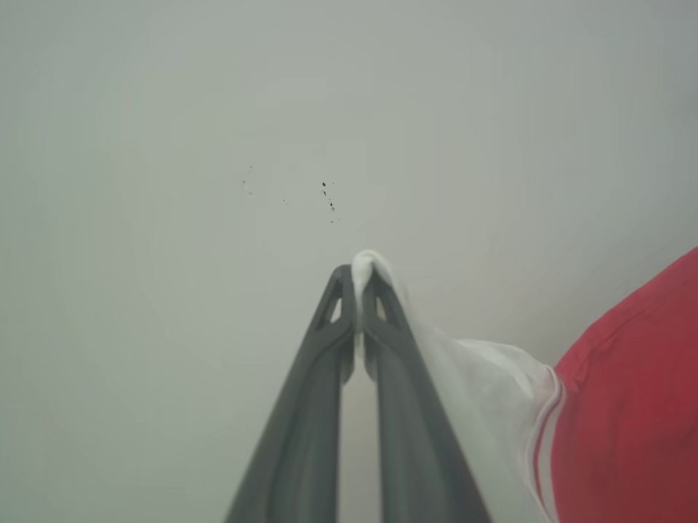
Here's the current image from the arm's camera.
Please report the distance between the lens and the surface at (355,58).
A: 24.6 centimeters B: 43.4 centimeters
B

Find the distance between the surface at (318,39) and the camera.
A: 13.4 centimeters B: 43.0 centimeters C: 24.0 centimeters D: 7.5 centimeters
B

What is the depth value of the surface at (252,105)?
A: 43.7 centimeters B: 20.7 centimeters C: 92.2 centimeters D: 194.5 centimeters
A

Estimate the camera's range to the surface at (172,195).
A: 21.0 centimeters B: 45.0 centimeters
B

